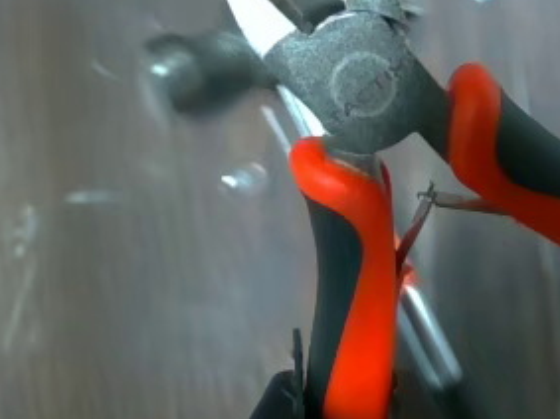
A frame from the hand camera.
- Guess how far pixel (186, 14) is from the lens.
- Around 6.3 inches
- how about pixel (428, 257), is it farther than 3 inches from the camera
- Yes
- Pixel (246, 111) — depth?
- Around 6.4 inches
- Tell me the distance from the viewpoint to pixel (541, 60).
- Around 7.2 inches
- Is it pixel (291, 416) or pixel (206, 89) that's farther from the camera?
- Pixel (206, 89)
